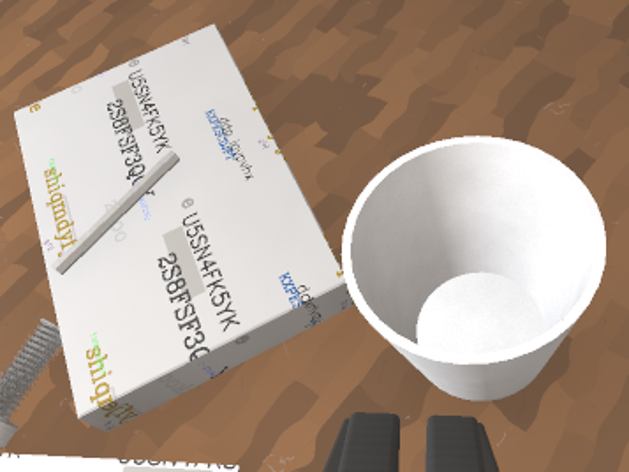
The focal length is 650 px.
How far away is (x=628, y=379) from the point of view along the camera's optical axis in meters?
0.24

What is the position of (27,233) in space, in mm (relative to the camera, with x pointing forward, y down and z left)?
(366, -1, 149)

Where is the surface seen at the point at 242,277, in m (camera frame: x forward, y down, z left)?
(0.289, 0.018, 0.030)

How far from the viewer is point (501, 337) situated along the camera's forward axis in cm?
26.3

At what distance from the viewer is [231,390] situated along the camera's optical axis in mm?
288

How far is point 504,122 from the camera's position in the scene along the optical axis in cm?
32.5

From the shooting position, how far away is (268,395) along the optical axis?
28.2cm

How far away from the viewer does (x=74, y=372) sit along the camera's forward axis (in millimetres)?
286

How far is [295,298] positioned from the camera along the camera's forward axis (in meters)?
0.28

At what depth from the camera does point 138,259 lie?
0.31 meters
